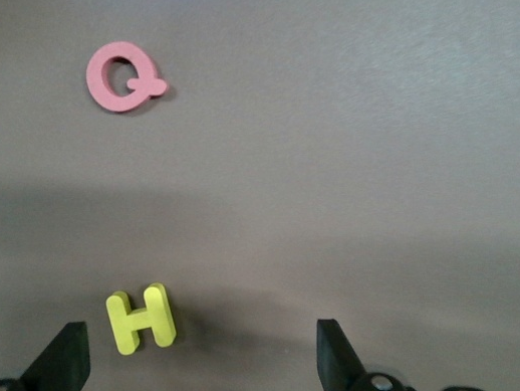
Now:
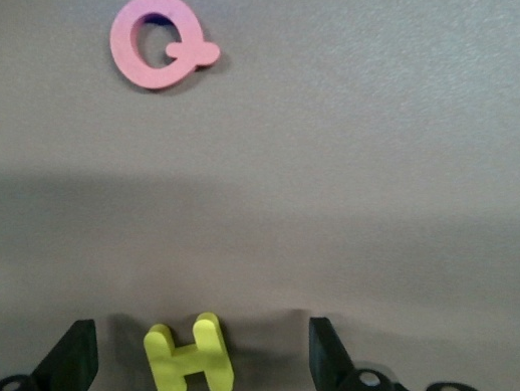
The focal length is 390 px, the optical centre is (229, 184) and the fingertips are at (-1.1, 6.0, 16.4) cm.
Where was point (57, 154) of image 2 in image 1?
[44, 160]
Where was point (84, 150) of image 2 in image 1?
[65, 158]
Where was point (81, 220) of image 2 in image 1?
[63, 215]
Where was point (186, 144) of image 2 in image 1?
[143, 154]
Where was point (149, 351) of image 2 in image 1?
[109, 310]
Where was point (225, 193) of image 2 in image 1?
[178, 197]
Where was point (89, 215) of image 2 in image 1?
[69, 211]
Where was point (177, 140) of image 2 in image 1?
[136, 150]
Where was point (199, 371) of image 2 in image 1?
[147, 327]
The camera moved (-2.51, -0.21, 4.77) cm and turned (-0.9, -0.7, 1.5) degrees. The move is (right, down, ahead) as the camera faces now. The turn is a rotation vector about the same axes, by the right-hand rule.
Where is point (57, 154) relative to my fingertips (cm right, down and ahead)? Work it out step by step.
In image 1: (44, 160)
Lens distortion: small
Corrected for the turn = (44, 160) rotated by (0.9, 0.7, -1.5) degrees = (49, 159)
Parallax in x = 49 - 57 = -8 px, too small to triangulate
Depth ≈ 15.0 cm
Right of the camera = (x - centre x) · depth / focal length = (57 - 229) · 15.0 / 390 = -6.6 cm
Down from the camera = (y - centre y) · depth / focal length = (154 - 184) · 15.0 / 390 = -1.2 cm
From the fingertips = (right, down, depth) - fingertips = (-6.6, -1.2, 15.0) - (-1.1, 6.0, 16.4) = (-5.5, -7.2, -1.4) cm
Would closing now pinch that exact spot? no
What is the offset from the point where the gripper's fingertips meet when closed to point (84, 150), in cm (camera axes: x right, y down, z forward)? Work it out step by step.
In image 1: (65, 158)
Lens distortion: small, but there's too little parallax to triangulate reliably
Depth ≈ 14.9 cm
Right of the camera = (x - centre x) · depth / focal length = (84 - 229) · 14.9 / 390 = -5.5 cm
Down from the camera = (y - centre y) · depth / focal length = (150 - 184) · 14.9 / 390 = -1.3 cm
From the fingertips = (right, down, depth) - fingertips = (-5.5, -1.3, 14.9) - (-1.1, 6.0, 16.4) = (-4.4, -7.3, -1.5) cm
Would closing now pinch that exact spot? no
